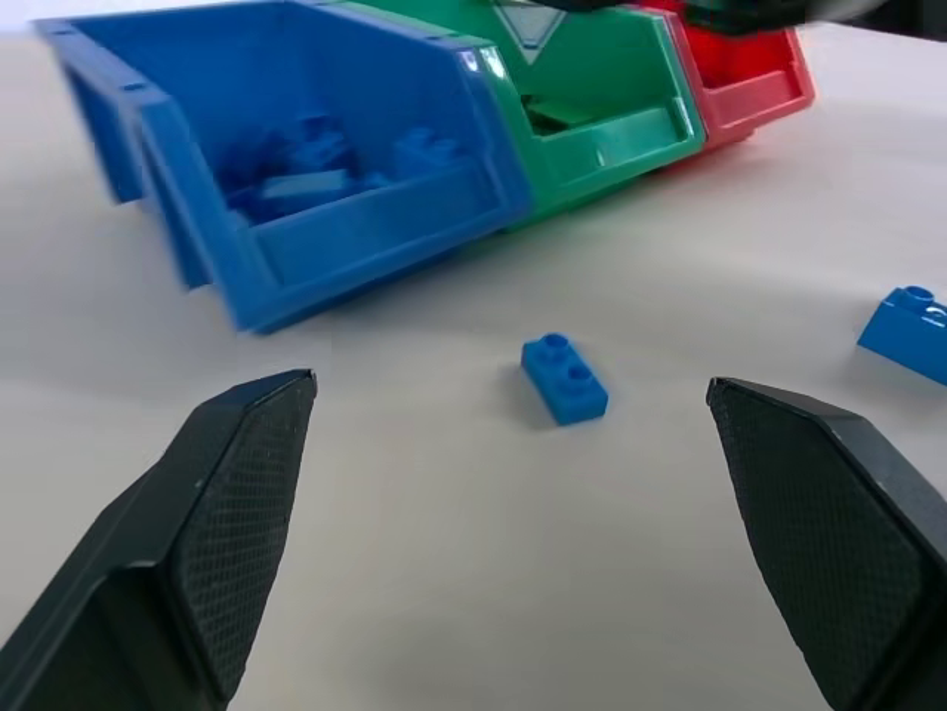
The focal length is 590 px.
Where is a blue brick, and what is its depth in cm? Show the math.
Pixel: (564, 378)
Opposite edges: (540, 340), (588, 418)
Span in pixels = sqrt((588 - 540)^2 + (418 - 340)^2) = 92 px
True span ≈ 3.0 cm
Distance = focal length * true span / span in pixels = 590 * 3.0 / 92 = 19.2 cm
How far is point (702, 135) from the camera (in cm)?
29.8
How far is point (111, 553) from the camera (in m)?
0.06
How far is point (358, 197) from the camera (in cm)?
20.1
